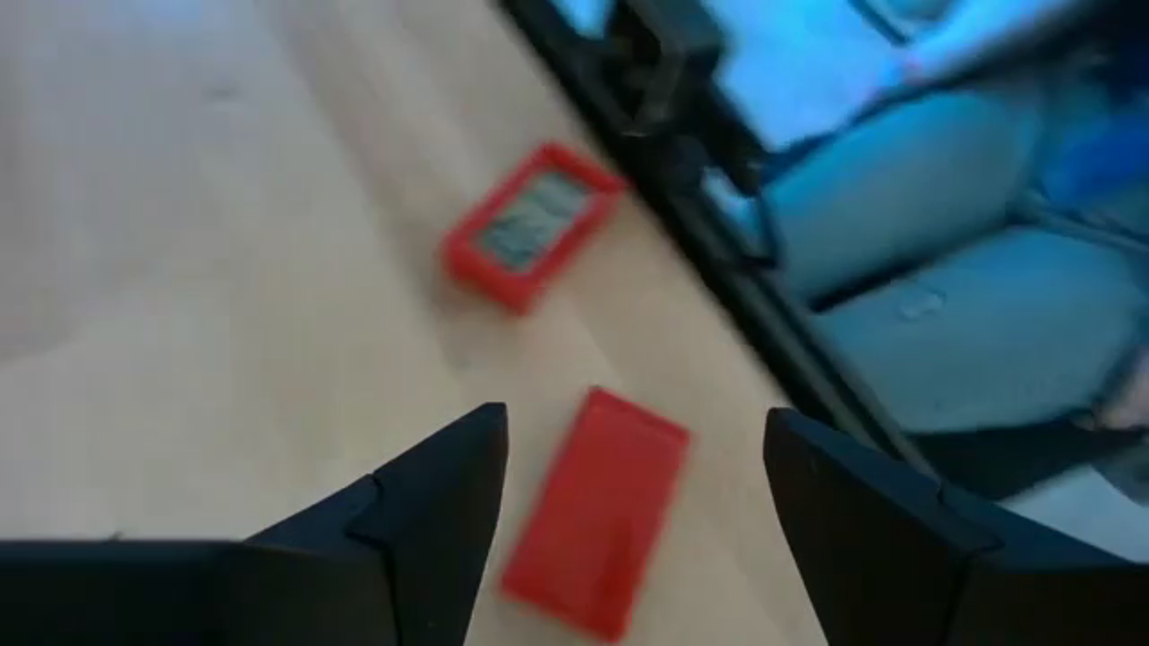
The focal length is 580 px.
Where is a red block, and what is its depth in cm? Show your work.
Pixel: (580, 557)
Edges: (544, 488), (656, 538)
Size in the image = √((656 - 544)² + (538 - 488)²) = 123 px
True size ≈ 3.3 cm
Depth = focal length × true size / size in the image = 580 × 3.3 / 123 = 15.6 cm
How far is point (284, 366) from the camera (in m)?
0.18
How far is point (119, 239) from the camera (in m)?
0.19
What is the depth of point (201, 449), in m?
0.16
